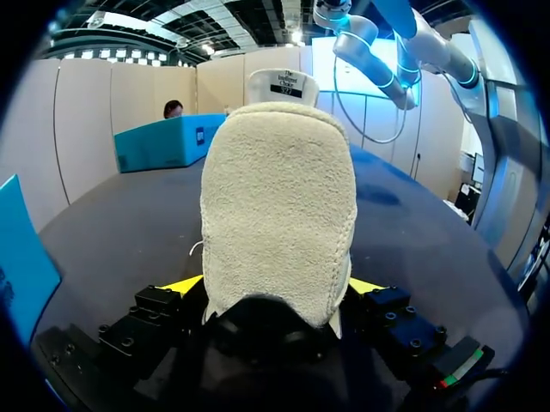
1. How far away does point (149, 129) sit from the point where this was shot in mm?
Maybe 383 millimetres.
2. Please tell me the depth of point (161, 260) as seen from the camera. [mm]
It's roughly 151 millimetres from the lens.
3. In this picture, how far from the camera is point (263, 54) in mm?
Roughly 1728 millimetres.
4. Point (386, 316) vs point (118, 184): is the first one farther from the camera? (yes/no)
no
5. If you measured from the camera, would point (308, 66) or point (143, 270) be closer?
Point (143, 270) is the nearer one.
6. dist point (308, 66) to point (149, 129) in mm?
Approximately 2118 millimetres.
